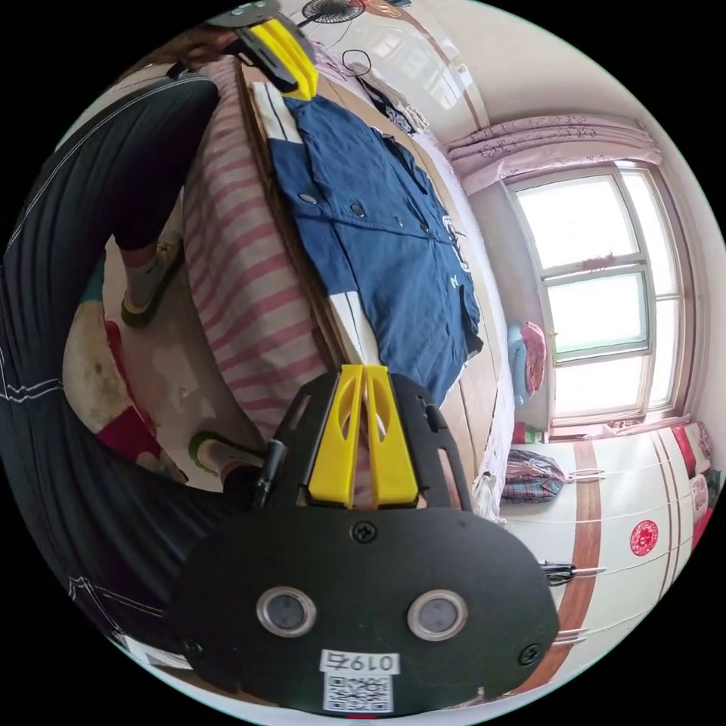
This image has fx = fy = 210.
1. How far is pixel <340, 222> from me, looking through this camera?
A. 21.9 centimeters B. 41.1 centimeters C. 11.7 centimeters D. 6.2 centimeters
A. 21.9 centimeters
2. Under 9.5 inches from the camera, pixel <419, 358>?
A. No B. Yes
A. No
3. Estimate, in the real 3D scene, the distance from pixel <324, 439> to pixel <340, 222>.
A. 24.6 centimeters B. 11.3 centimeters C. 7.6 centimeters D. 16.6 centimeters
A. 24.6 centimeters
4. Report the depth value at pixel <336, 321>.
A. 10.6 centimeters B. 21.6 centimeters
B. 21.6 centimeters
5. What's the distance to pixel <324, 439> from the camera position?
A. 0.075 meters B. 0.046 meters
A. 0.075 meters
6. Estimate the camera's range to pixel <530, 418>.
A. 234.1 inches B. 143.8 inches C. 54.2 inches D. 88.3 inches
D. 88.3 inches
